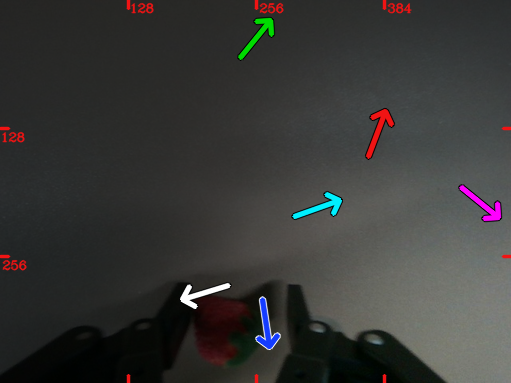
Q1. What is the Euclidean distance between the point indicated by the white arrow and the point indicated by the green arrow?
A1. 0.14 m

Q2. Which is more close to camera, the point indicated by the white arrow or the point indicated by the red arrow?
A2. the point indicated by the white arrow

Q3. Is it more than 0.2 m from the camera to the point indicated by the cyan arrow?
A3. nope

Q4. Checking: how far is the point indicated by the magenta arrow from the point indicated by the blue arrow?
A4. 0.15 m

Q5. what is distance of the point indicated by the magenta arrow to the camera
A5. 0.18 m

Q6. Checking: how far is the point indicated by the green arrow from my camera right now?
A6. 0.16 m

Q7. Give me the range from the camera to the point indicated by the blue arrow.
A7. 0.17 m

